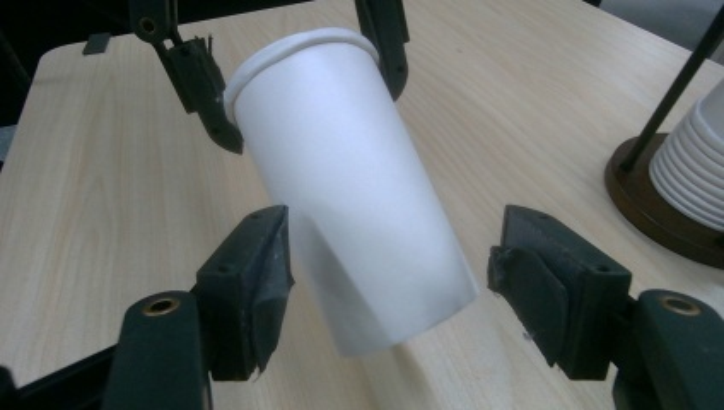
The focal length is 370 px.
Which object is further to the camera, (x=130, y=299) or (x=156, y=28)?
(x=130, y=299)

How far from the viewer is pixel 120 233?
22.8 centimetres

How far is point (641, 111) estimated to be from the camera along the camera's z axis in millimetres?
294

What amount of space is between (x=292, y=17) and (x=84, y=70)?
0.22 metres

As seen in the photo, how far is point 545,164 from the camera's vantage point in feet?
0.84

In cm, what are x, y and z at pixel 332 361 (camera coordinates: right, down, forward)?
(-1.4, 7.4, 17.5)

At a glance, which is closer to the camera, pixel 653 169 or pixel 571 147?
pixel 653 169

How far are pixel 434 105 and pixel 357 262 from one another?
231 millimetres

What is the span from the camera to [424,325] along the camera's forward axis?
10.5 cm

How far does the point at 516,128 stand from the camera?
0.928 ft

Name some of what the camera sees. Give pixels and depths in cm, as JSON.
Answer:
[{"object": "cup wall", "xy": [359, 205], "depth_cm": 10.5}]

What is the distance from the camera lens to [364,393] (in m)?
0.17

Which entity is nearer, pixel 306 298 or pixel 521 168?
pixel 306 298

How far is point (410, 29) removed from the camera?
0.39 metres

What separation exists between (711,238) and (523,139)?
0.400 feet

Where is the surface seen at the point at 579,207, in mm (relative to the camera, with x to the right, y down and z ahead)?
(137, 2, 231)

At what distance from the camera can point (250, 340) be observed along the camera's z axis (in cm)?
6.7

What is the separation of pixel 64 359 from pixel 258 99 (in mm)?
170
